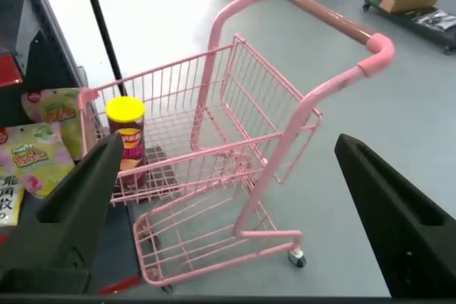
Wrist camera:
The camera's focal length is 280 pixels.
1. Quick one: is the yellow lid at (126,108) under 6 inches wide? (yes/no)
yes
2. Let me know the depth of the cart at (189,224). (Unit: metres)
1.200 metres, roughly.
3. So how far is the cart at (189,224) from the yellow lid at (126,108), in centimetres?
I get 80.6 centimetres.
